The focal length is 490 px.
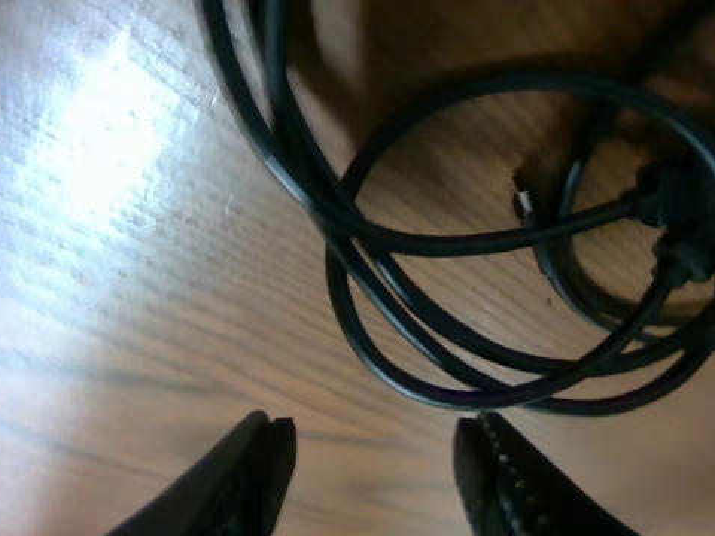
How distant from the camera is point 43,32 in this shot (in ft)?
0.287

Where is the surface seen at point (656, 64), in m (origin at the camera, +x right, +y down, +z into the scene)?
(0.063, -0.043, 0.098)

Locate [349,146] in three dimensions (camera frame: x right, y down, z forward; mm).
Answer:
(-2, -27, 109)

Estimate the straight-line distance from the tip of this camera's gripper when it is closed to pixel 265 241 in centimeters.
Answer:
5.7

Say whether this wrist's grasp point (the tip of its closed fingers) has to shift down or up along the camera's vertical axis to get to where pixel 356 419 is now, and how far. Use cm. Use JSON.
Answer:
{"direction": "down", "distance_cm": 2.7}

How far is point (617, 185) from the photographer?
0.122 metres

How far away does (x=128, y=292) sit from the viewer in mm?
134

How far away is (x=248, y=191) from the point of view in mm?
115

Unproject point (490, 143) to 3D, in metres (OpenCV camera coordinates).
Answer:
(0.031, -0.029, 0.111)

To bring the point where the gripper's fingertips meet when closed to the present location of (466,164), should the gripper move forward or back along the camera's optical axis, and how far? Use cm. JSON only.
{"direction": "forward", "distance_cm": 1.9}

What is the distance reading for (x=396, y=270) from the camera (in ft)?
0.351

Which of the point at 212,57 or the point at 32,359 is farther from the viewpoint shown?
the point at 32,359

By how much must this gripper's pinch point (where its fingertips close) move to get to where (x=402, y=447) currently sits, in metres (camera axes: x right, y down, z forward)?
(0.018, 0.047, 0.121)

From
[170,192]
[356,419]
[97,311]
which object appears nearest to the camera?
[170,192]

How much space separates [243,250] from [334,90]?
4.9cm

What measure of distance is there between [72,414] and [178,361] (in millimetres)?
52

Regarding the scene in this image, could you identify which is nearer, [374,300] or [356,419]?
[374,300]

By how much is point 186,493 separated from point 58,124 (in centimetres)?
7.9

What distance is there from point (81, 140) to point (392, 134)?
0.214 feet

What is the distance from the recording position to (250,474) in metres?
0.083

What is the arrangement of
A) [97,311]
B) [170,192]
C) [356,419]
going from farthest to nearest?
[356,419]
[97,311]
[170,192]

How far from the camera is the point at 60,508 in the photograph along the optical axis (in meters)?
0.230

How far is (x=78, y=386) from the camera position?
0.162 m

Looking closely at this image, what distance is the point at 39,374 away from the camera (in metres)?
0.156

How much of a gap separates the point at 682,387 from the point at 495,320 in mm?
112

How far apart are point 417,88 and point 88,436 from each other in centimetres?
17.6
